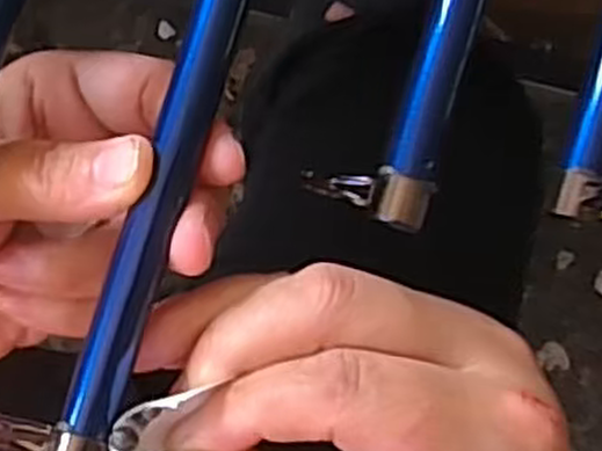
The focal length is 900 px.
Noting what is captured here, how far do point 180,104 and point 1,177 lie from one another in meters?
0.044

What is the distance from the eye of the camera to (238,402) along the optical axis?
0.191m

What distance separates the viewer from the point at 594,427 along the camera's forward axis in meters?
1.097

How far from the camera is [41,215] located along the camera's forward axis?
0.194 metres

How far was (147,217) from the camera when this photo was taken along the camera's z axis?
193 mm

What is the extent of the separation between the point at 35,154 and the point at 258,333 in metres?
0.064

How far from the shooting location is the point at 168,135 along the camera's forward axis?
0.637 feet

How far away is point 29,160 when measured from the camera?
0.196m

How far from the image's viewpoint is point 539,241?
112.1 cm

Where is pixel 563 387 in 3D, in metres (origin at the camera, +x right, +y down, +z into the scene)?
(0.290, 0.180, 1.094)

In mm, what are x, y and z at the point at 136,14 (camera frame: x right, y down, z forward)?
(-186, -240, 988)

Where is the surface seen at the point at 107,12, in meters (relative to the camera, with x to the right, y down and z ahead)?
(-0.219, -0.242, 0.982)

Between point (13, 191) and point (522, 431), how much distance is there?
11.7cm

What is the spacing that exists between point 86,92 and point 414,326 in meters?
0.098

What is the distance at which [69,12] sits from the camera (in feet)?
3.188

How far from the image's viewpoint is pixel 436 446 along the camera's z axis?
0.188 meters
